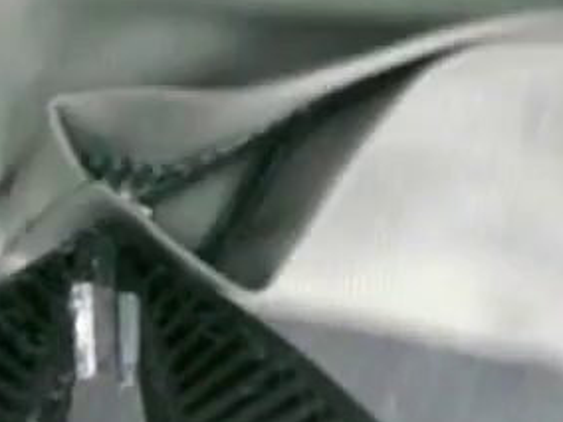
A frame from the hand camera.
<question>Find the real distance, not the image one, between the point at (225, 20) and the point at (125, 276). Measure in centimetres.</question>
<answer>4.1</answer>
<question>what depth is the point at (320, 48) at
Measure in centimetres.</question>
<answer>13.5</answer>
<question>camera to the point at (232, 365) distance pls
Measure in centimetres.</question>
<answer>10.5</answer>
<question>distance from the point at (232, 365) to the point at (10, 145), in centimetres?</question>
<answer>6.1</answer>
